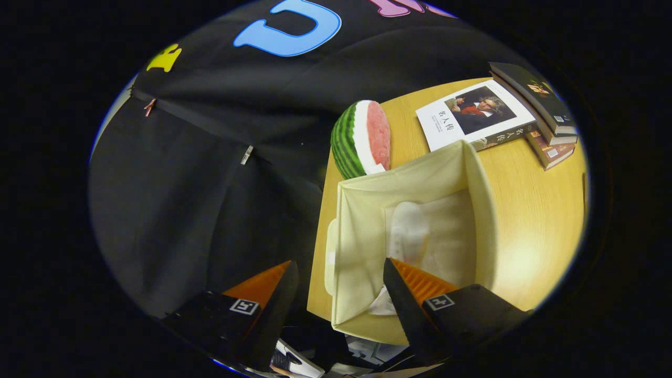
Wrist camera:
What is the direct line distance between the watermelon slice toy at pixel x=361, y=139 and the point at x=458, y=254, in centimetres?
35.5 centimetres
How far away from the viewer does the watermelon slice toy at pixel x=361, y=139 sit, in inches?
15.1 inches
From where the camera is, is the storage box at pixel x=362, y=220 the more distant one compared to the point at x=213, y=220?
No
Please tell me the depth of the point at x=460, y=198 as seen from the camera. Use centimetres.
28.5 centimetres
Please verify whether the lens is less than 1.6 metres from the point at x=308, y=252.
Yes
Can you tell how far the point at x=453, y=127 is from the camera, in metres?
0.288 metres
